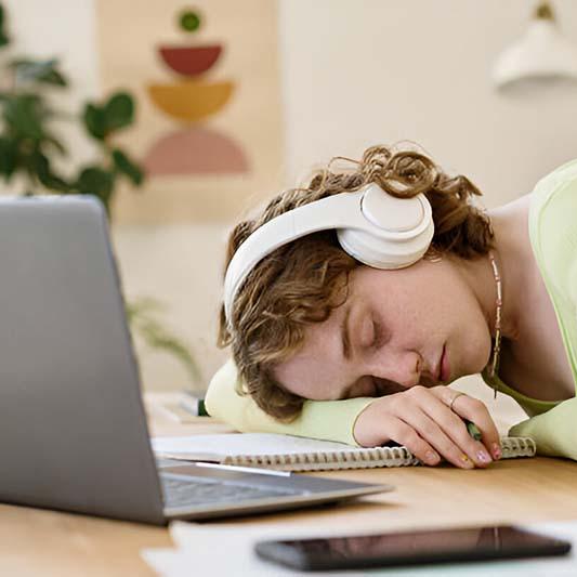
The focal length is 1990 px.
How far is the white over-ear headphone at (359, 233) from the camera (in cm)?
174.3
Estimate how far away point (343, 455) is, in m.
1.65
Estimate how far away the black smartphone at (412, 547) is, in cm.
123.7
